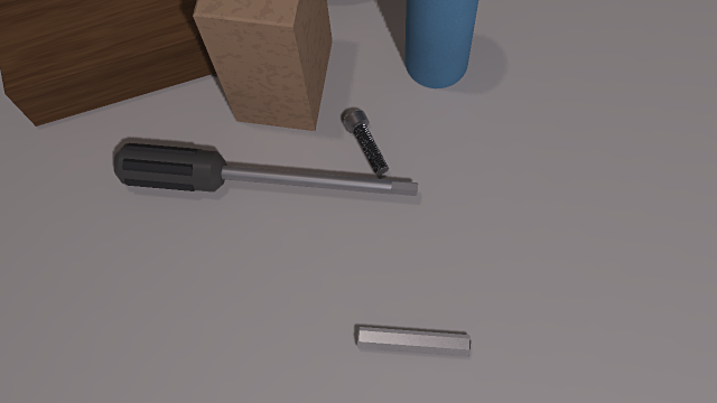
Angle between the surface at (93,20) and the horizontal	0 deg
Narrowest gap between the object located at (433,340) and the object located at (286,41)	0.082 metres
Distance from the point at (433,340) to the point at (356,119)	0.092 metres
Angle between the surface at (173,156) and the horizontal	6 deg
